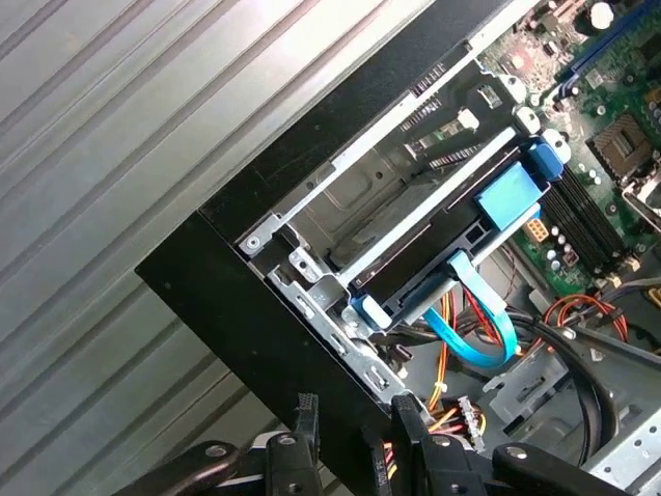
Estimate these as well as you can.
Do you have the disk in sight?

Yes.

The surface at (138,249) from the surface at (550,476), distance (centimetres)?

It's about 31.7 centimetres.

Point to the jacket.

I don't see any jacket in this image.

